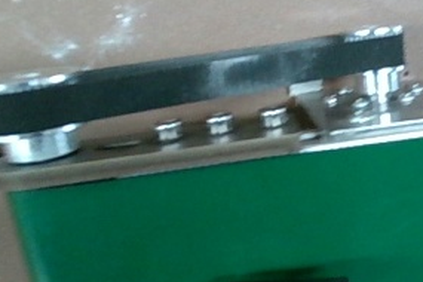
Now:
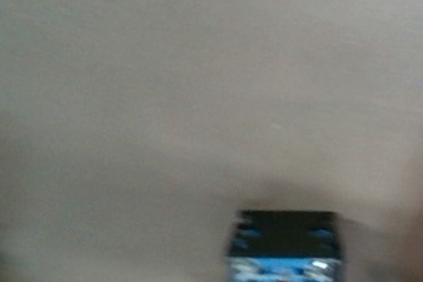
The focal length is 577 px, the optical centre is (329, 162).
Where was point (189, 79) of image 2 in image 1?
out of view
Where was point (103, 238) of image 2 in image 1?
out of view
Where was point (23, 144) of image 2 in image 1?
out of view
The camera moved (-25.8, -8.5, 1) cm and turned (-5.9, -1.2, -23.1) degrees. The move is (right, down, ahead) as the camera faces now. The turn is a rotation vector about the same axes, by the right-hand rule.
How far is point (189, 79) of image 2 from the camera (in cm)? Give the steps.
Match in image 1: out of view, so can't triangulate
Estimated depth ~ 17.3 cm
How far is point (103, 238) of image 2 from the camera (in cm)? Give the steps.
Match in image 1: out of view, so can't triangulate
Estimated depth ~ 19.6 cm
